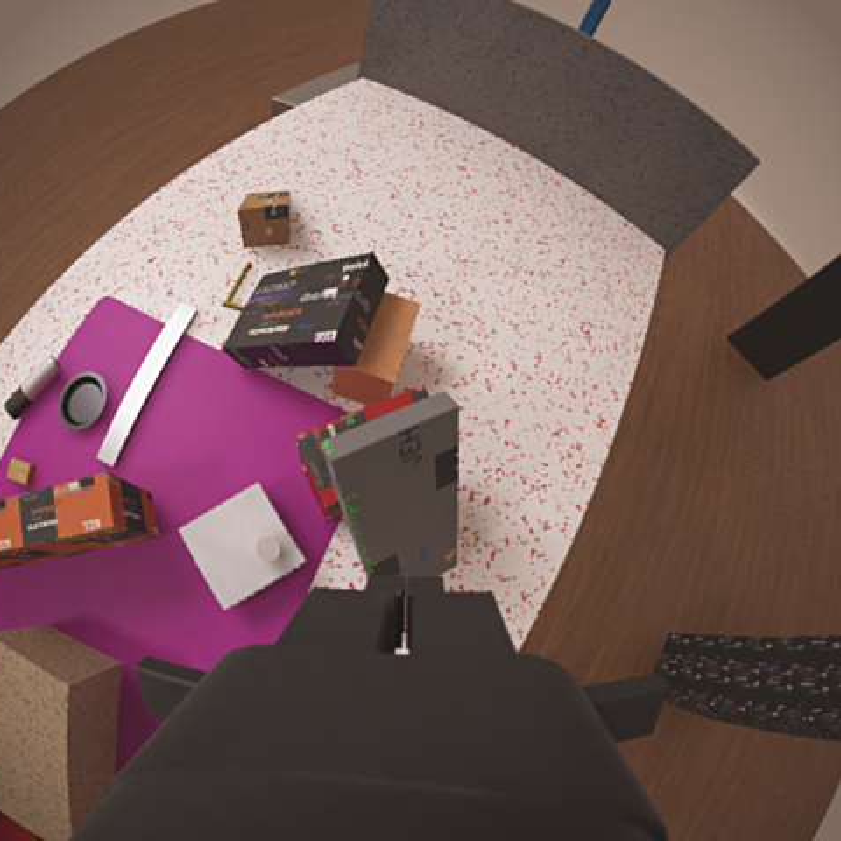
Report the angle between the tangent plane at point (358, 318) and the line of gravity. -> approximately 35 deg
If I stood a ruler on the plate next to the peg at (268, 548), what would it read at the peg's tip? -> approximately 1.2 cm
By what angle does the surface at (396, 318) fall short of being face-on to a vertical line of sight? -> approximately 0 deg
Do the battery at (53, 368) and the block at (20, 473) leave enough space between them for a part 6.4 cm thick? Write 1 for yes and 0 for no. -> 0
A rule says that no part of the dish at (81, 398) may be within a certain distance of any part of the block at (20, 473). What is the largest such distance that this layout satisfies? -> approximately 4.9 cm
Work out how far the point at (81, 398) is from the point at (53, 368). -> approximately 4.3 cm
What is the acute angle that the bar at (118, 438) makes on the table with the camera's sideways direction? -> approximately 73 deg
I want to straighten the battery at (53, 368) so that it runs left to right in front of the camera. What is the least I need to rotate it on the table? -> approximately 49 deg
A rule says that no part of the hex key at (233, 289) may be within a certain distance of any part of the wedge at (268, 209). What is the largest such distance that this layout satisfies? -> approximately 2.4 cm
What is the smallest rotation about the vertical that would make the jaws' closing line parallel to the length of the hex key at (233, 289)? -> approximately 77 deg
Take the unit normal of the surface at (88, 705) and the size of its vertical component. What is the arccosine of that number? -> approximately 90 deg
